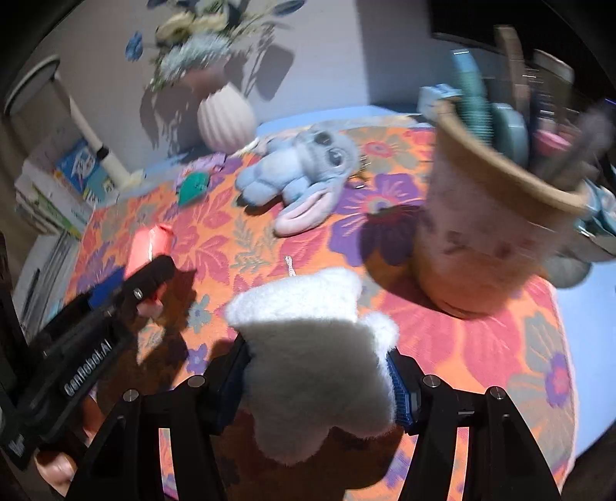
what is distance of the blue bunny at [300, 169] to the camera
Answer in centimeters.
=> Approximately 22.0 centimetres
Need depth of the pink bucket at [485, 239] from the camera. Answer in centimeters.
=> Approximately 8.7 centimetres
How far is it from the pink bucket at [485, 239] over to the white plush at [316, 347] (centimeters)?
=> Approximately 9.0 centimetres
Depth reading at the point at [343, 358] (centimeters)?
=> Approximately 8.9 centimetres
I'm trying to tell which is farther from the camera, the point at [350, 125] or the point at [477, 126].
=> The point at [350, 125]
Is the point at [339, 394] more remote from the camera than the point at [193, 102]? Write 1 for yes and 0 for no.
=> 0
